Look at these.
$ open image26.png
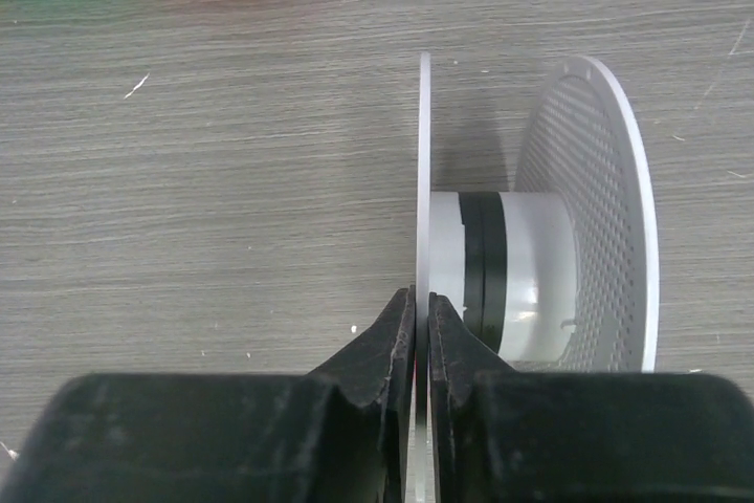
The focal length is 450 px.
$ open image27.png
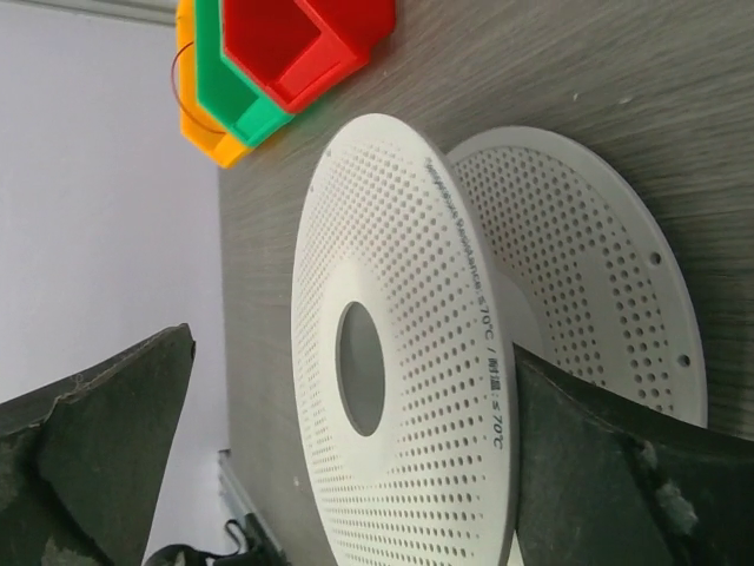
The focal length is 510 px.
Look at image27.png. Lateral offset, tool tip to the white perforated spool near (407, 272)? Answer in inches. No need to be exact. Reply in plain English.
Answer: About 1 inch right.
